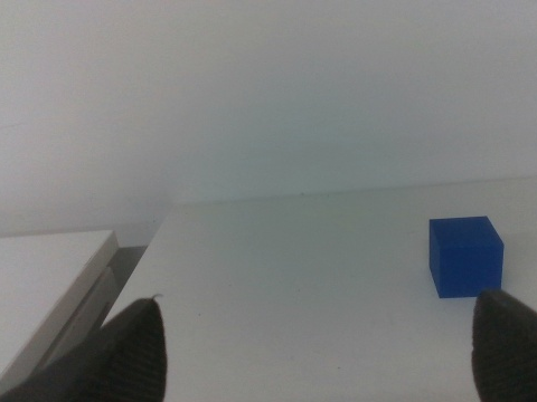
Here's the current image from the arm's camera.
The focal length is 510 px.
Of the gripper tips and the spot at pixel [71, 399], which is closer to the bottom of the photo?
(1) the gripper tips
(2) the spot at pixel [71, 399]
(2)
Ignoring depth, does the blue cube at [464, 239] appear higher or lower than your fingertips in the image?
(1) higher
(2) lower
(1)
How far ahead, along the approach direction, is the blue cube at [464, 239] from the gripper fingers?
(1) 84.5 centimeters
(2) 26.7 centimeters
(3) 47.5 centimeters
(2)
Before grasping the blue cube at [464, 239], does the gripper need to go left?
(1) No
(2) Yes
(1)
